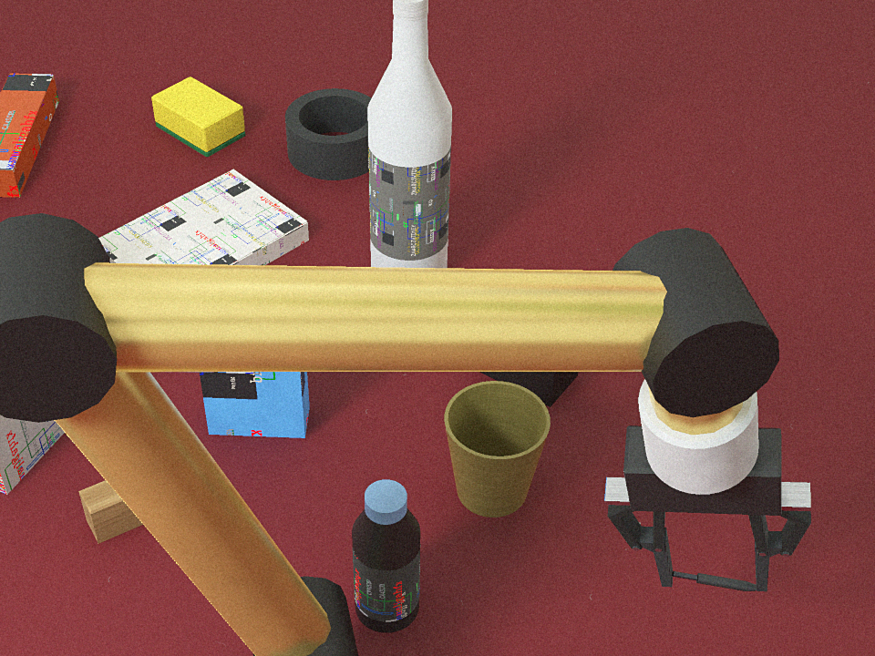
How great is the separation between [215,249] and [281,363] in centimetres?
66.1

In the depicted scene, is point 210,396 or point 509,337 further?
point 210,396

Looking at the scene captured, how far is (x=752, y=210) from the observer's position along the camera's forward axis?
1.359 meters

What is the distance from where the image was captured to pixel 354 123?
143.3cm

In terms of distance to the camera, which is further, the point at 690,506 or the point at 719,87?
the point at 719,87

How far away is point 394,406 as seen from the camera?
1142mm

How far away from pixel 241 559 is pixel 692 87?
987mm

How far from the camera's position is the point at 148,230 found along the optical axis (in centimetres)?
127.6

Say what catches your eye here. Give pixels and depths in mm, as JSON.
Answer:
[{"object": "bottle", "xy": [409, 151], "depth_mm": 1139}]

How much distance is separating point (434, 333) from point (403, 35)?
52.8cm

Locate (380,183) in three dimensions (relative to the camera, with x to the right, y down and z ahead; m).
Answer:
(-0.052, -0.132, 1.176)

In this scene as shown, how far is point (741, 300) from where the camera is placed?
0.642 meters

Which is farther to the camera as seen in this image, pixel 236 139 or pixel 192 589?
pixel 236 139

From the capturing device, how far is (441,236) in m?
1.227

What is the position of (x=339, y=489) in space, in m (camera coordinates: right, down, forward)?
(-0.082, 0.135, 1.072)

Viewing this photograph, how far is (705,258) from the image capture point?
0.660m

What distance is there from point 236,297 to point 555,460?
21.57 inches

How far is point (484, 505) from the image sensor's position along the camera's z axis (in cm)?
104.1
